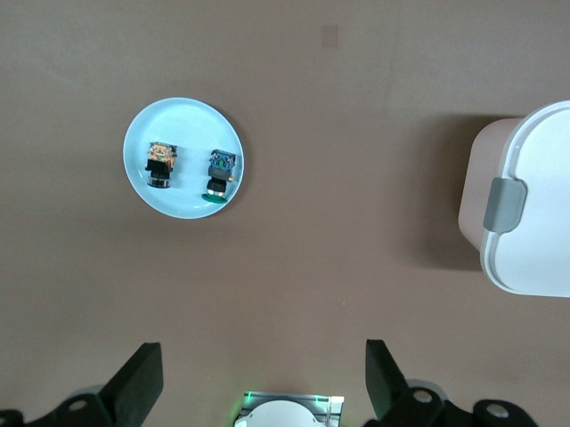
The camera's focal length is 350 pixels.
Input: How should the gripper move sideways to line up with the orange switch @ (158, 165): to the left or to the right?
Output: left
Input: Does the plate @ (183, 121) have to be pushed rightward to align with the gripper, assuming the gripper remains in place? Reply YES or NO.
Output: YES
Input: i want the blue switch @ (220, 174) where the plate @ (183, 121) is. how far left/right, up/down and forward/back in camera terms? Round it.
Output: left: 6 cm / up: 8 cm / forward: 0 cm
